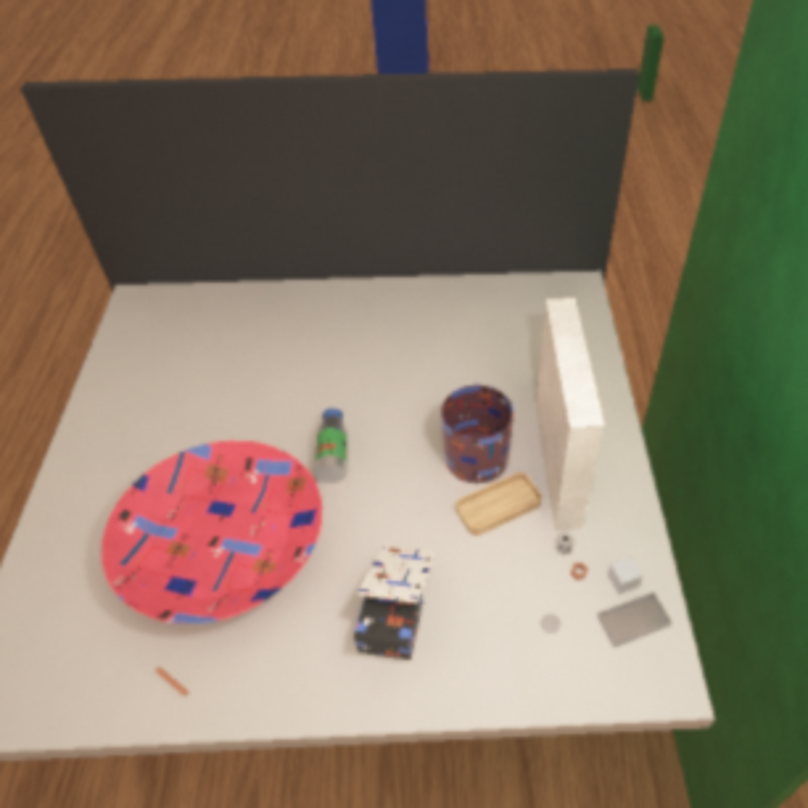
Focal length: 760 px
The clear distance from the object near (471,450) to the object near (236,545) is 177 mm.
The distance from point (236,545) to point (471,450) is 329 mm.
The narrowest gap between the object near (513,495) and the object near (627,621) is 168 mm.
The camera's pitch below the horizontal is 47 degrees.
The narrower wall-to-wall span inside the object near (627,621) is 38 mm.
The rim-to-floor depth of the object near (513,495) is 12 mm.
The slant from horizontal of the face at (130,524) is 33 degrees.
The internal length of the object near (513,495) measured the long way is 105 mm.
